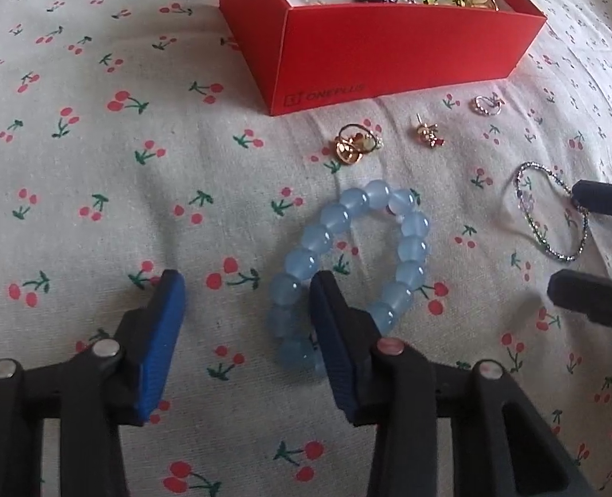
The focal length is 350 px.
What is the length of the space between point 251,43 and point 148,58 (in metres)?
0.051

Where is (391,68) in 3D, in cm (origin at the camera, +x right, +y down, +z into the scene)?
(4.2, -8.0, 14.3)

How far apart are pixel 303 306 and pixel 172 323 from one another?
0.044 meters

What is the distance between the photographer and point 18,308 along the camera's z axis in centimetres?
9.6

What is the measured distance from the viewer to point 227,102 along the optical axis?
0.454ft

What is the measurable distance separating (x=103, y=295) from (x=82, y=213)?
33 mm

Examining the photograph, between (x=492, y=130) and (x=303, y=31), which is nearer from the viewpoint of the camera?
(x=303, y=31)

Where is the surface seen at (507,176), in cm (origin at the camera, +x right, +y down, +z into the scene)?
(10.6, -3.2, 15.9)

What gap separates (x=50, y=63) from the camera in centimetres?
12.7

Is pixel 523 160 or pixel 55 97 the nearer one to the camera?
pixel 55 97

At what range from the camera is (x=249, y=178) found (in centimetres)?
13.0

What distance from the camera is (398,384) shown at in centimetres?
7.3

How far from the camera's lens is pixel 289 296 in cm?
11.8

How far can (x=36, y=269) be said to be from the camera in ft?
0.334

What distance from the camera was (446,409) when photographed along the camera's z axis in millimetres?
74

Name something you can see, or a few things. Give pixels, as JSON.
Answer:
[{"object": "blue bead bracelet", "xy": [354, 259]}]

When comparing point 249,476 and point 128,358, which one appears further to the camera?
point 249,476

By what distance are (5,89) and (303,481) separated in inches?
8.65
